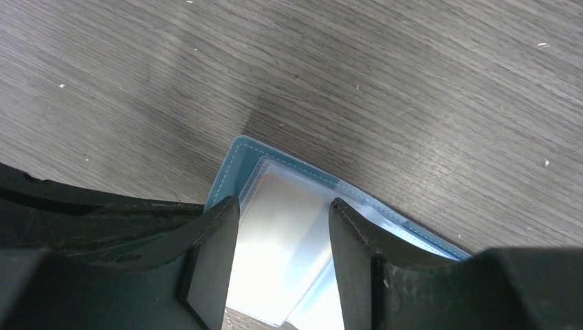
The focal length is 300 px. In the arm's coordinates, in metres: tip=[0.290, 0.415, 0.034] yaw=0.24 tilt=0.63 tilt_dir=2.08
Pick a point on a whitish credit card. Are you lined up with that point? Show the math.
Whitish credit card: pixel (289, 206)
Going straight down, the gripper lands at: (285, 198)
Gap right in the image ≈ 0.002 m
Gap up in the image ≈ -0.006 m
Image right, in the arm's axes = (cos(yaw), sin(yaw)) = (cos(0.24), sin(0.24)) = (0.971, 0.238)
Image up, in the arm's axes = (-sin(yaw), cos(yaw)) = (-0.238, 0.971)
Move = gap right × image right + gap up × image up = 0.002 × (0.971, 0.238) + (-0.006) × (-0.238, 0.971) = (0.003, -0.005) m
Target = tip + move = (0.290, 0.415) + (0.003, -0.005) = (0.293, 0.410) m
Length of the move = √(0.003² + (-0.005)²) = 0.006 m
Lined up (within 0.02 m)? 0.006 < 0.02, so yes
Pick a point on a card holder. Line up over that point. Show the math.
Card holder: pixel (237, 161)
Going straight down, the gripper lands at: (285, 198)
Gap right in the image ≈ -0.024 m
Gap up in the image ≈ 0.020 m
Image right, in the arm's axes = (cos(yaw), sin(yaw)) = (cos(0.24), sin(0.24)) = (0.971, 0.238)
Image up, in the arm's axes = (-sin(yaw), cos(yaw)) = (-0.238, 0.971)
Move = gap right × image right + gap up × image up = -0.024 × (0.971, 0.238) + 0.020 × (-0.238, 0.971) = (-0.028, 0.014) m
Target = tip + move = (0.290, 0.415) + (-0.028, 0.014) = (0.262, 0.429) m
Length of the move = √((-0.028)² + 0.014²) = 0.031 m
Lined up to begin with (within 0.02 m)? 0.031 ≥ 0.02, so no
